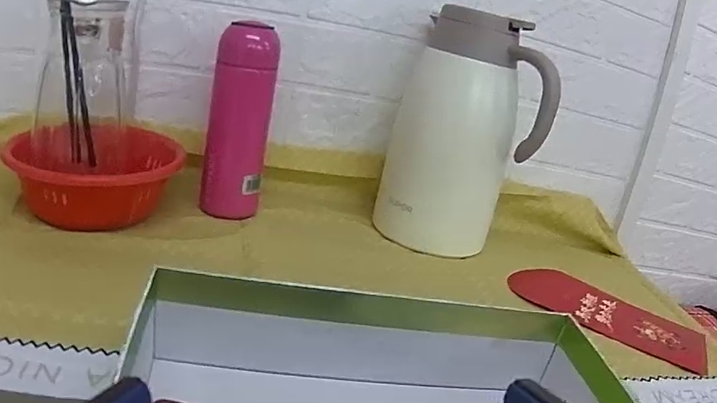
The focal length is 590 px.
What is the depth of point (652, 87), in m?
0.719
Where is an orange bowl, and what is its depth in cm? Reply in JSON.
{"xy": [94, 178], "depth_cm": 47.2}
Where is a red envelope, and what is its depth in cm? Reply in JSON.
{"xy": [605, 317], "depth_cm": 55.2}
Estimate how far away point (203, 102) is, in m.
0.648
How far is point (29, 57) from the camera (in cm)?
58.8
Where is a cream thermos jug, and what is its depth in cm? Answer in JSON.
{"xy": [451, 135], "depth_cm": 58.6}
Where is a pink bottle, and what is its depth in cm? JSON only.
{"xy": [238, 118], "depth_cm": 57.2}
